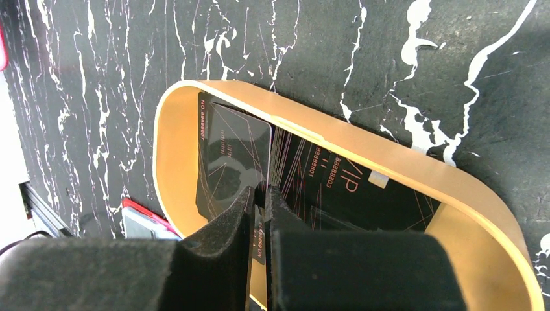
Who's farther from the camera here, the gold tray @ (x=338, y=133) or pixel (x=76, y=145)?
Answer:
pixel (x=76, y=145)
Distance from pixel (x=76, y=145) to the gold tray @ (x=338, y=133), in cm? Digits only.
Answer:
40
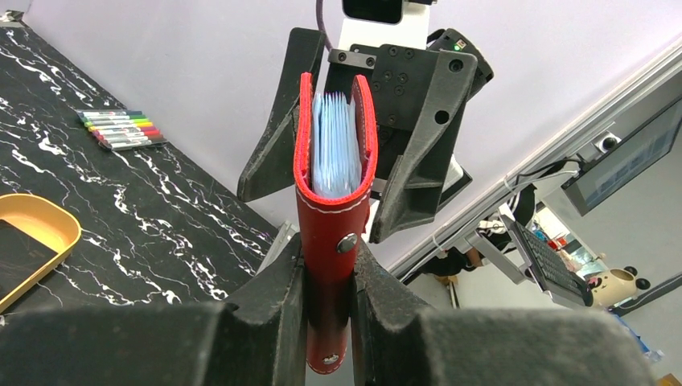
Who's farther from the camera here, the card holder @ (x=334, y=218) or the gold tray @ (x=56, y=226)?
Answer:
gold tray
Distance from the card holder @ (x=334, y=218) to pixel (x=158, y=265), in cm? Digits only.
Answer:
57
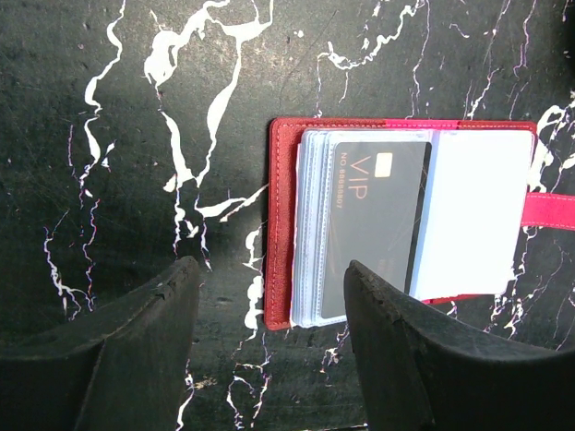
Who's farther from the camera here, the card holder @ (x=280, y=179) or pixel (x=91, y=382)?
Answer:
card holder @ (x=280, y=179)
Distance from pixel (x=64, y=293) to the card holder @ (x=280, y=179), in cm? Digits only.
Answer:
10
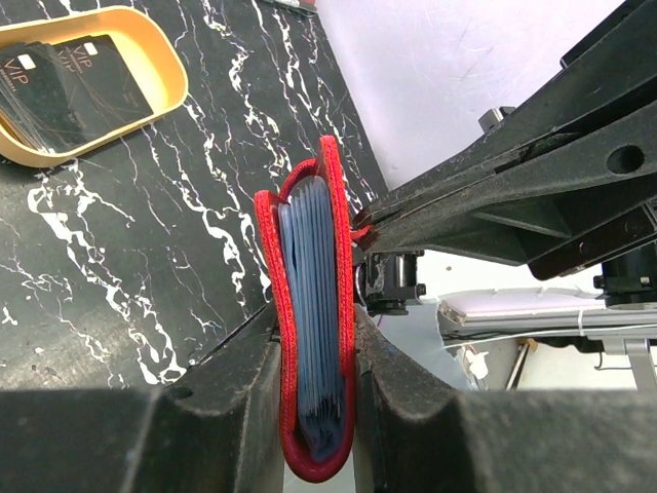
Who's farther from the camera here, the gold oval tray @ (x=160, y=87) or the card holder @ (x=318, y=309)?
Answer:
gold oval tray
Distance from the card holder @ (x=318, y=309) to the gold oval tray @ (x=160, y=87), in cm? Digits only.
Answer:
44
